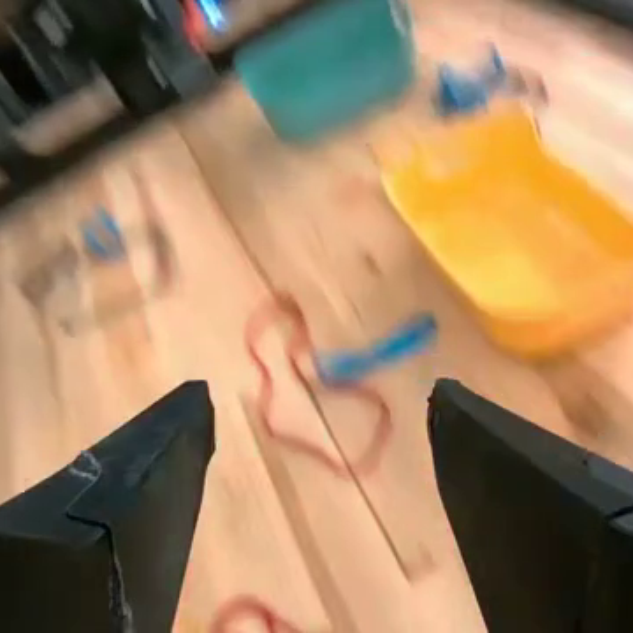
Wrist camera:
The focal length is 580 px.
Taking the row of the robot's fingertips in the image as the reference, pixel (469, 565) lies below it.
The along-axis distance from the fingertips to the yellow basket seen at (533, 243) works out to 258 millimeters.
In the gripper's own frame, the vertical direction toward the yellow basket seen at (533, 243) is down.
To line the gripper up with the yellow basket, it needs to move 152 millimeters right.
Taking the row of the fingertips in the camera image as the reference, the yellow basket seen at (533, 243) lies above it.
